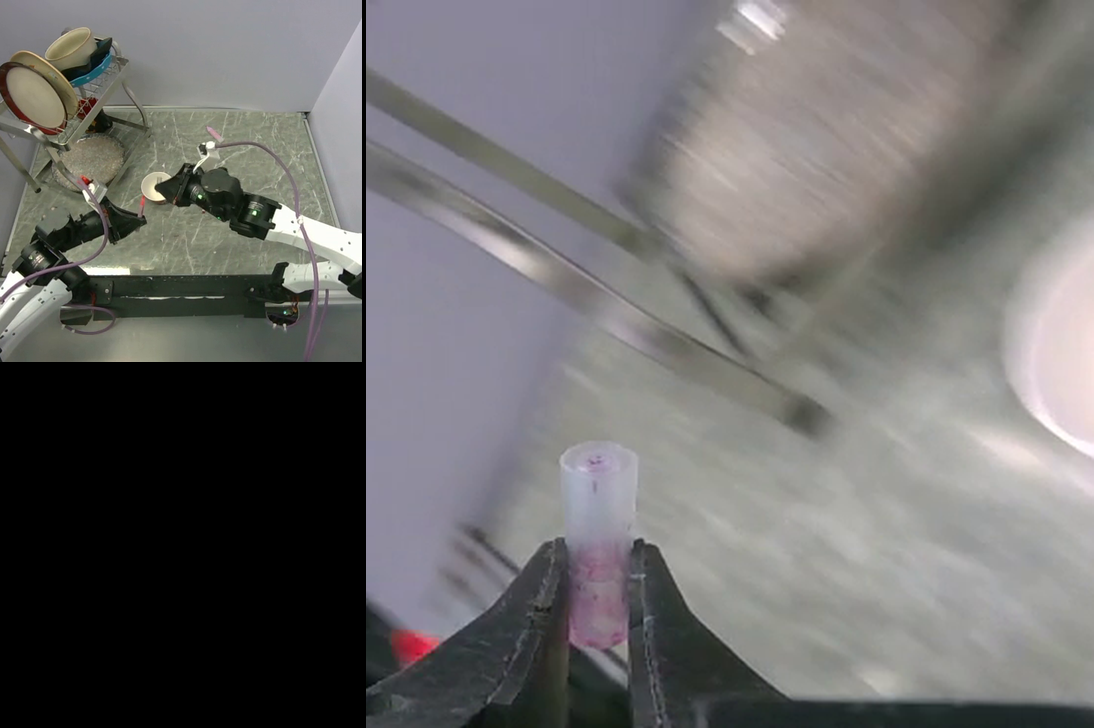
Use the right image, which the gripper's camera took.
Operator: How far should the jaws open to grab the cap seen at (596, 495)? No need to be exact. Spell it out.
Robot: Twelve millimetres.
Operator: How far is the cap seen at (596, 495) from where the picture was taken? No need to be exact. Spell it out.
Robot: One hundred thirty-seven millimetres.
